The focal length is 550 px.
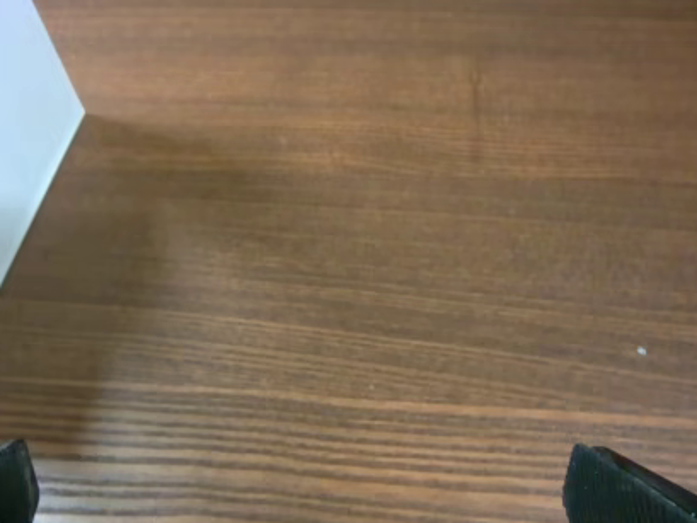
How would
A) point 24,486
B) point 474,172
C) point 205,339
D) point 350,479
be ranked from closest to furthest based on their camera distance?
1. point 24,486
2. point 350,479
3. point 205,339
4. point 474,172

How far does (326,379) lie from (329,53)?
21.3 cm

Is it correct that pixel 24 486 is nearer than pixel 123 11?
Yes

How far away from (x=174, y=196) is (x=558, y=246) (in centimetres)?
18.3

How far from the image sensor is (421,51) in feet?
1.11

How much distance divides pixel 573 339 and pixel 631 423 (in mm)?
37

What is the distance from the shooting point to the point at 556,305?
236 millimetres

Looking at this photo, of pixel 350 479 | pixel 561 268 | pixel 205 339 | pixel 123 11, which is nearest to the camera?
pixel 350 479

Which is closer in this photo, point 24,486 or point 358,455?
point 24,486

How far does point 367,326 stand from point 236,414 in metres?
0.06

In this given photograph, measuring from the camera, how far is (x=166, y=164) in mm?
284

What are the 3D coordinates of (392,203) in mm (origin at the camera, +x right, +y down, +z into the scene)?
(21, -28, 269)

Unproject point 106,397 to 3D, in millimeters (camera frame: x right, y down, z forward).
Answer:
(-95, 54, 210)

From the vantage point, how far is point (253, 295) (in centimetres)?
23.8

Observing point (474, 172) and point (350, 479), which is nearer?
point (350, 479)

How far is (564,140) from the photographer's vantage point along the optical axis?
11.58 inches

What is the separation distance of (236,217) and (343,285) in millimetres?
65

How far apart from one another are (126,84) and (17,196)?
0.11m

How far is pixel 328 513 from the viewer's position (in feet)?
0.61

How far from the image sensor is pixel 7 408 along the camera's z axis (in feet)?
0.68

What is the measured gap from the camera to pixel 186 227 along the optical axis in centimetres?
26.0

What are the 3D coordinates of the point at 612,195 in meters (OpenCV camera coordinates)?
(0.126, -0.032, 0.272)

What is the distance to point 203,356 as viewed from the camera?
8.71 inches
